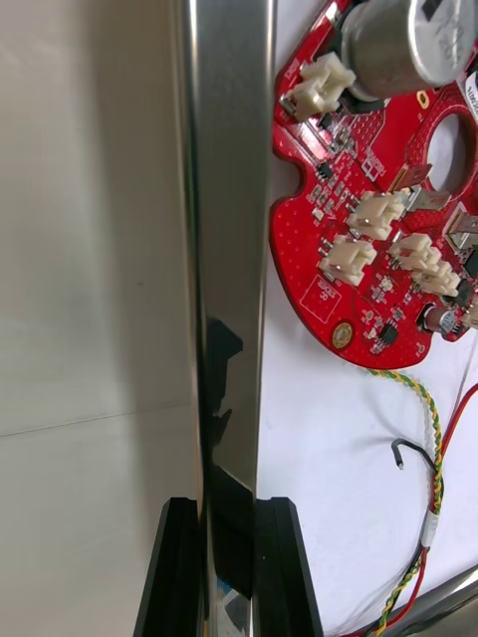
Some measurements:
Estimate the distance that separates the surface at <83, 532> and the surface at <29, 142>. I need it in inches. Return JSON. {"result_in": 5.1}
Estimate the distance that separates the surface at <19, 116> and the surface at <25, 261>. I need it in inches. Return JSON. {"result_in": 1.3}
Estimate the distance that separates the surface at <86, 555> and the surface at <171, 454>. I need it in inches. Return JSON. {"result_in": 2.1}
